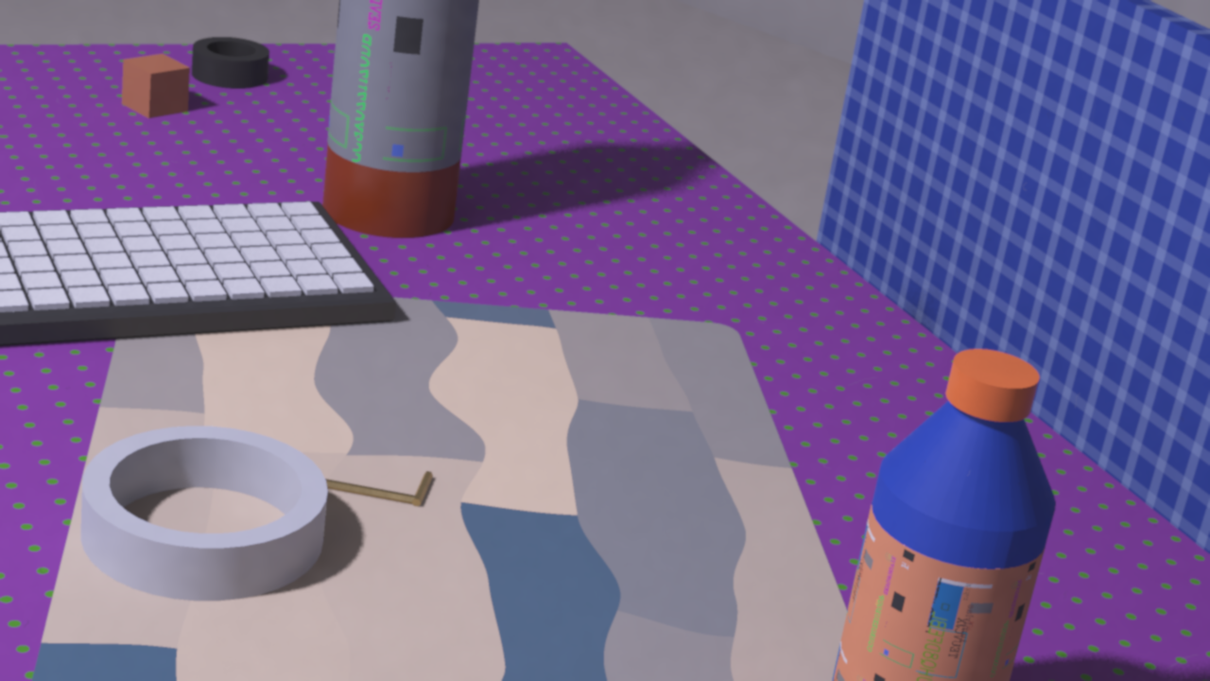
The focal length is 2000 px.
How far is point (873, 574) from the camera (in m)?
0.715
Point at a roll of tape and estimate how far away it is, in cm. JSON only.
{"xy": [194, 554], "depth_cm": 76.1}
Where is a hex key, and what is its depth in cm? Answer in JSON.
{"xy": [383, 493], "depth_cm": 85.7}
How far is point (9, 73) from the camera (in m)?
1.272
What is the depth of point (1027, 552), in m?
0.697
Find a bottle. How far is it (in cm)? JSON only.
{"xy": [953, 536], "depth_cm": 68.8}
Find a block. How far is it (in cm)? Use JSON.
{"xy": [155, 85], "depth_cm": 122.7}
